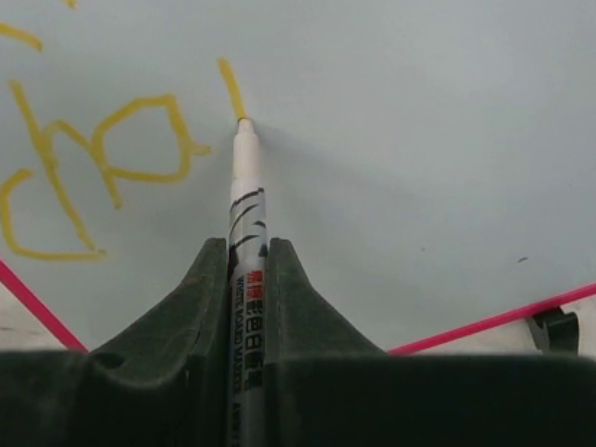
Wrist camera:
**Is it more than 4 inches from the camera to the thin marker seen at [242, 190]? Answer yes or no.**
Yes.

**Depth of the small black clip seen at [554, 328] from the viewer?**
~9.5 inches.

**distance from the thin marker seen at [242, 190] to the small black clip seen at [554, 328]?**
~6.3 inches.

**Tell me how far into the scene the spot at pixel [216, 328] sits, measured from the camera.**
~3.9 inches.

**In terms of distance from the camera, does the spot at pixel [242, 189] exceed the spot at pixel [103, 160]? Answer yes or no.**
No.

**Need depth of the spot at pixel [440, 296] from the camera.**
~9.6 inches.

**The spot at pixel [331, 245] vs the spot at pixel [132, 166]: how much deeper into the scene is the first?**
~1.3 inches.

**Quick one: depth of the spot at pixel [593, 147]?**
~8.0 inches.

